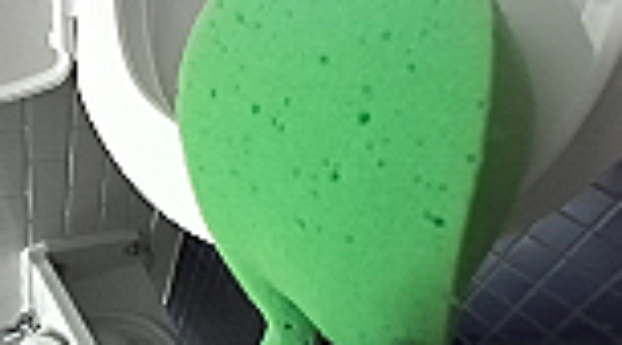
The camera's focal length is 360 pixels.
Q: The spot at pixel 34,10 and the spot at pixel 128,209: which is further from the camera? Reply in plain English.
A: The more distant is the spot at pixel 128,209.
Q: Which is further off, the spot at pixel 615,192 or the white container at 95,294? Reply in plain English.
A: The white container at 95,294 lies farther out.
Q: How far is the spot at pixel 107,168 from the spot at pixel 615,192? A rough figure will do. Reply in plain English.
A: 98 centimetres
